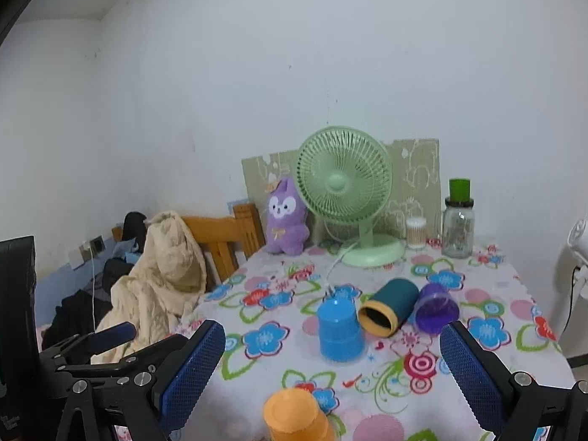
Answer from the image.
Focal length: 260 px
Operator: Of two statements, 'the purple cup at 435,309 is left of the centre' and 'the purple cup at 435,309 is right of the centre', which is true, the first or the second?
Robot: The second.
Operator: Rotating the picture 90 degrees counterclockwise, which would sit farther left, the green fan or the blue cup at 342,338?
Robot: The green fan.
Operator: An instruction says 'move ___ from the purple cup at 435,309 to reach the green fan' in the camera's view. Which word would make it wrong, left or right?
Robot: Right.
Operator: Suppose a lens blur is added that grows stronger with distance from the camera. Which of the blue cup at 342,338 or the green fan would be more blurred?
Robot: The green fan.
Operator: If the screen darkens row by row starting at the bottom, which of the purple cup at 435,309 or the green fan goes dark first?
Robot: The purple cup.
